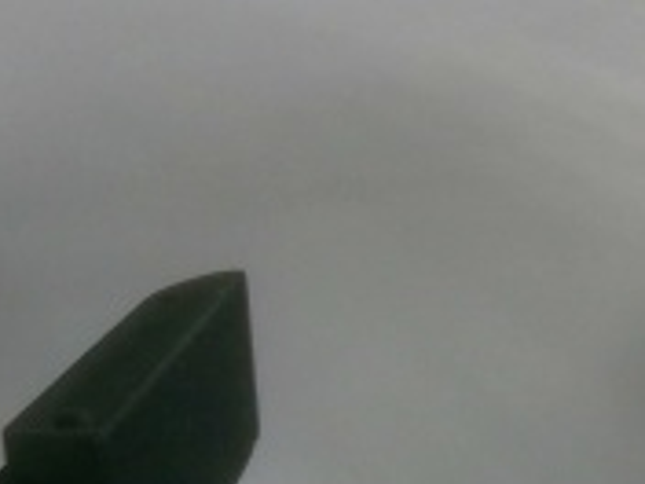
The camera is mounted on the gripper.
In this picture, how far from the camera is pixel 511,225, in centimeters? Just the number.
25.6
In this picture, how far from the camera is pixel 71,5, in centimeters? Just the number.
41.2
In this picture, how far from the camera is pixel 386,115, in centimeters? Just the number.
31.1
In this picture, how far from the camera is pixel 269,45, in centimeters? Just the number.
36.1
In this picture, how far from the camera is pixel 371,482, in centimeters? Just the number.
19.8
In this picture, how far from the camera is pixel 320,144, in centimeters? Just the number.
30.4
